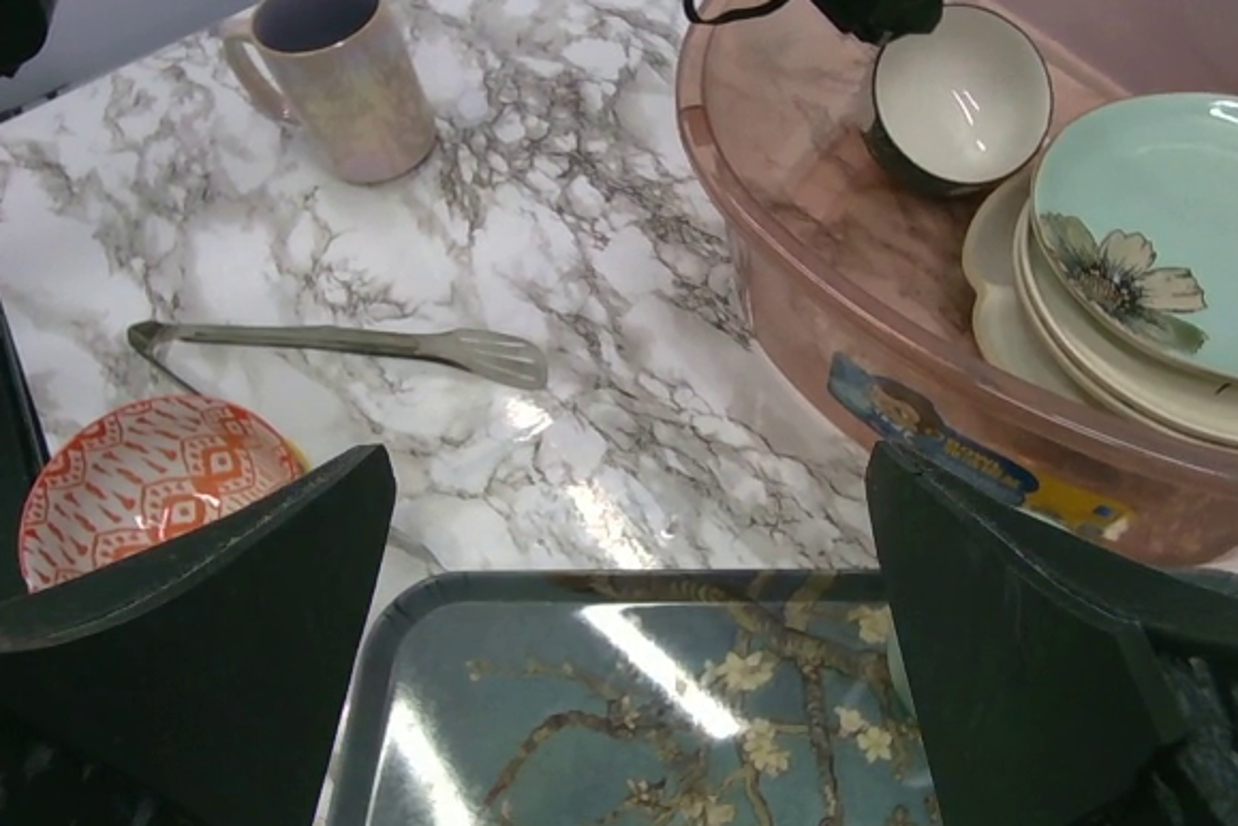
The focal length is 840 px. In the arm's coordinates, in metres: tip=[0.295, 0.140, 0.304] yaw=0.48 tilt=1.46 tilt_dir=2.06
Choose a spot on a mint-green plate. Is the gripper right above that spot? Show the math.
Mint-green plate: at (1183, 208)
Spot straight below the gripper: (690, 735)
Offset right in the picture ≈ 0.274 m
Offset up in the picture ≈ 0.242 m
Picture right, in the arm's axes = (cos(yaw), sin(yaw)) = (cos(0.48), sin(0.48)) = (0.887, 0.462)
Picture up, in the arm's axes = (-sin(yaw), cos(yaw)) = (-0.462, 0.887)
Move = offset right * picture right + offset up * picture up = 0.274 * (0.887, 0.462) + 0.242 * (-0.462, 0.887) = (0.131, 0.341) m
Goal = tip + move = (0.295, 0.140) + (0.131, 0.341) = (0.426, 0.481) m
Distance to move = sqrt(0.131^2 + 0.341^2) = 0.365 m
Lined up (within 0.02 m)? 0.365 >= 0.02, so no
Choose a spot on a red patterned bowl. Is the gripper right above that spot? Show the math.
Red patterned bowl: at (163, 467)
Spot straight below the gripper: (690, 735)
Offset right in the picture ≈ -0.257 m
Offset up in the picture ≈ 0.118 m
Picture right, in the arm's axes = (cos(yaw), sin(yaw)) = (cos(0.48), sin(0.48)) = (0.887, 0.462)
Picture up, in the arm's axes = (-sin(yaw), cos(yaw)) = (-0.462, 0.887)
Move = offset right * picture right + offset up * picture up = -0.257 * (0.887, 0.462) + 0.118 * (-0.462, 0.887) = (-0.282, -0.014) m
Goal = tip + move = (0.295, 0.140) + (-0.282, -0.014) = (0.013, 0.126) m
Distance to move = sqrt((-0.282)^2 + (-0.014)^2) = 0.282 m
Lined up (within 0.02 m)? 0.282 >= 0.02, so no
